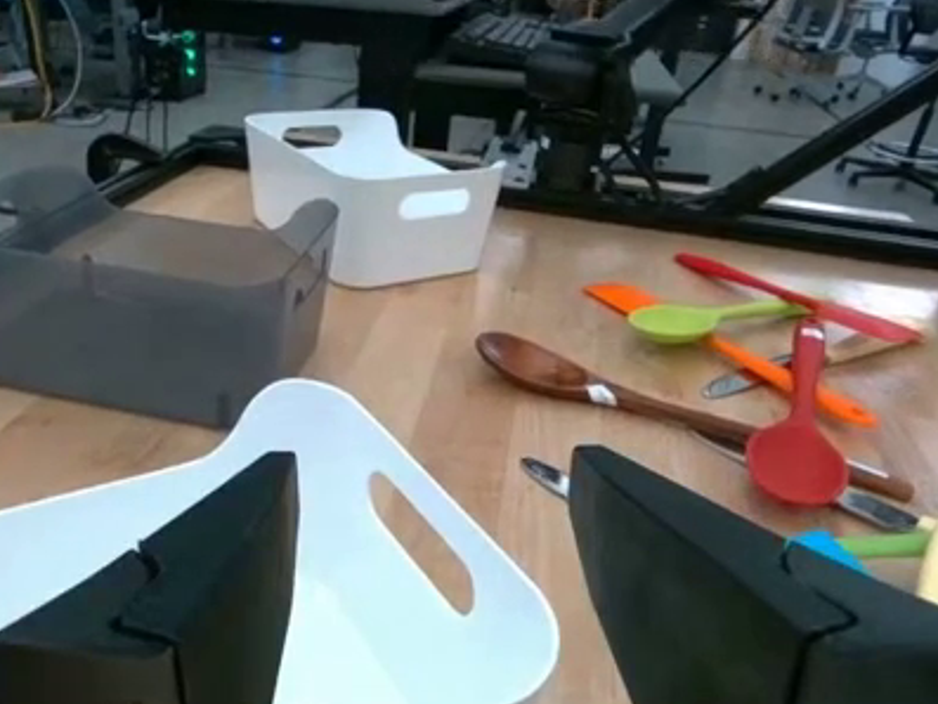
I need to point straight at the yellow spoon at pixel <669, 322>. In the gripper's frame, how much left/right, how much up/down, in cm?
18.5 cm right and 9.8 cm down.
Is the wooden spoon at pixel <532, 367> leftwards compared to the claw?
No.
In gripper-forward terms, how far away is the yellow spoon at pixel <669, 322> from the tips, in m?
0.361 m.
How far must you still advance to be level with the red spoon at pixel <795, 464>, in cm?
21.5 cm.
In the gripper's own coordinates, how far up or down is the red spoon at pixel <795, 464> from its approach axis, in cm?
11.8 cm down.
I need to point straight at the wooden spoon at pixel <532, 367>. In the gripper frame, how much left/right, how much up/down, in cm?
8.6 cm right and 10.5 cm down.
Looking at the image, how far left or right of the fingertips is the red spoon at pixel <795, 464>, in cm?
19.1 cm right.
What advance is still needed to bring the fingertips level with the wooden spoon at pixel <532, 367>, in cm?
30.2 cm.
